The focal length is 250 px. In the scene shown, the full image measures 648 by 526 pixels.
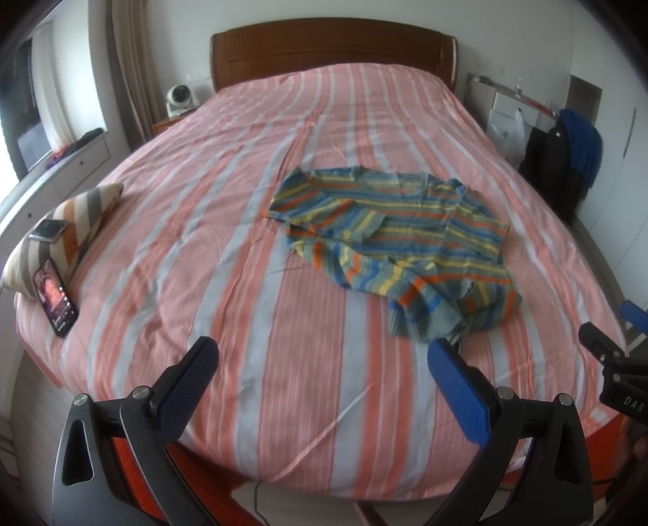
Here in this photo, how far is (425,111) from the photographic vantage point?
97.8 cm

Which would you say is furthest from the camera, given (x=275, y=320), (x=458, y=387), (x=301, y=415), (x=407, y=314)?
(x=275, y=320)

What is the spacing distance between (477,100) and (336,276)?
1726mm

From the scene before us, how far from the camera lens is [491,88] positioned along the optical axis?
3.310ft

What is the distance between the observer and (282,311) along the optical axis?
290 mm

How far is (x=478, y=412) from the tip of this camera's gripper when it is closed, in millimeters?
88

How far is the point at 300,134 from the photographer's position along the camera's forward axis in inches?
27.00

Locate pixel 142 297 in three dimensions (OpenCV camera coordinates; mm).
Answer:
(-274, 48, 300)

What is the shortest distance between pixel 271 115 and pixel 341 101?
15.42 inches

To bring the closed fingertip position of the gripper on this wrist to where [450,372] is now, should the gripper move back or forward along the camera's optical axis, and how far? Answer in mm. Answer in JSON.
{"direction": "back", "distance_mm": 45}

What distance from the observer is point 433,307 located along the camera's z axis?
236 mm

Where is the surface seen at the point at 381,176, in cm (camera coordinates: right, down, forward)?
(12.1, -18.7, 49.1)

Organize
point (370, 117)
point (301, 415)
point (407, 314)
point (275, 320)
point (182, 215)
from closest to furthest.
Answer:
point (301, 415) < point (407, 314) < point (275, 320) < point (182, 215) < point (370, 117)

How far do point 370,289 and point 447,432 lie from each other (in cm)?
18.4

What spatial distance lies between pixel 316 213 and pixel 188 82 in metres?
2.34

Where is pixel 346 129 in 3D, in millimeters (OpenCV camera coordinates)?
(72, -437, 713)

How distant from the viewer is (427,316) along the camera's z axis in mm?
242

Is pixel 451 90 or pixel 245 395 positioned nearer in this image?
pixel 245 395

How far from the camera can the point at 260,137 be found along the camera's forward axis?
0.69 metres

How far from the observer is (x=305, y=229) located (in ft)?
1.25

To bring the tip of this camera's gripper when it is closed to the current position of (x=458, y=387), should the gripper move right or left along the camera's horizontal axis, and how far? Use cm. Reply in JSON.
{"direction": "right", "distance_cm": 5.2}

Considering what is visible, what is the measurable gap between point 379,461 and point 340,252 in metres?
0.26

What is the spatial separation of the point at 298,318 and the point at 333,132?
0.64 m

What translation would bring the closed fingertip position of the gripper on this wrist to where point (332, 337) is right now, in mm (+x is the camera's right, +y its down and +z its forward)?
(9, 45, 137)

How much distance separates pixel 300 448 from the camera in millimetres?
189

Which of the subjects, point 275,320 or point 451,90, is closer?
point 275,320
